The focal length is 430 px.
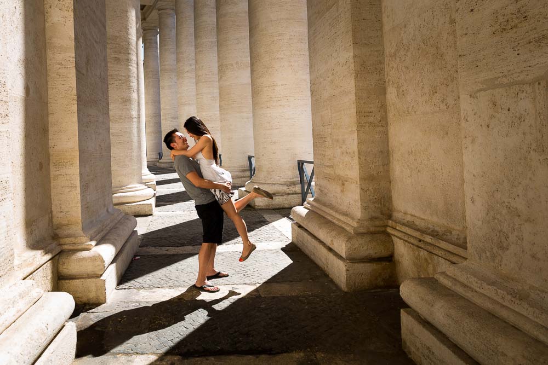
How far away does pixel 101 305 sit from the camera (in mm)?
5508

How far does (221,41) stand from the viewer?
18.7 m

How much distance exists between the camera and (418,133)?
5.18 metres

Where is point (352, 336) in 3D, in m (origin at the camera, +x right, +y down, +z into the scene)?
(0.80, 1.58, 4.41)

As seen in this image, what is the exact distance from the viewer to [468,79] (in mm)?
3611

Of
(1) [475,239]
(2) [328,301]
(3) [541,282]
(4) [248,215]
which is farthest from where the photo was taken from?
(4) [248,215]

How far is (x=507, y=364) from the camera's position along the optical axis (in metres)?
2.85

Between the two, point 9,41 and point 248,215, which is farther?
point 248,215

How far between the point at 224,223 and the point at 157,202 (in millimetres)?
5719

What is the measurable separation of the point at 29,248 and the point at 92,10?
148 inches

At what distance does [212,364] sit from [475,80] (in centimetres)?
334

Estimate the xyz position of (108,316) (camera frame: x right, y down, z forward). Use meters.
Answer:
(-1.96, 1.59, 5.12)

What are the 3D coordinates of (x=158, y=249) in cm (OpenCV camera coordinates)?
(-228, 133, 852)

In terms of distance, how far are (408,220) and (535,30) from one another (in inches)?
119

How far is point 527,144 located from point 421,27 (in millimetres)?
2447

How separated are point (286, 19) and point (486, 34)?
1012cm

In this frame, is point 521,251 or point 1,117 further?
point 1,117

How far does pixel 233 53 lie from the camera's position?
60.8 ft

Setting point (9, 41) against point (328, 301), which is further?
point (328, 301)

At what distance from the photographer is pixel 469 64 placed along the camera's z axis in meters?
3.59

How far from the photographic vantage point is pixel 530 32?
298 cm

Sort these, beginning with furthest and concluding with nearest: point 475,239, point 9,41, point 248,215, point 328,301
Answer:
point 248,215 → point 328,301 → point 9,41 → point 475,239

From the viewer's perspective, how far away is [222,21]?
18578 millimetres
